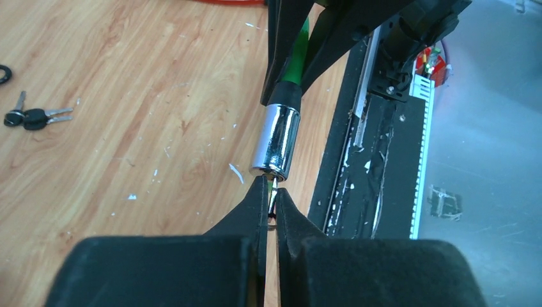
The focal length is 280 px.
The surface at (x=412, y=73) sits 48.7 cm from the camera.
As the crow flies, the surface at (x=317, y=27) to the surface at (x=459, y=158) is 39.3 cm.
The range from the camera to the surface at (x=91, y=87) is 38.9 cm.
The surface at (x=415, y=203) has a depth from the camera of 40.4 cm.
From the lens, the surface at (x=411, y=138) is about 44.1 cm away.
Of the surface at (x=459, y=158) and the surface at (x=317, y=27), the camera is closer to the surface at (x=317, y=27).
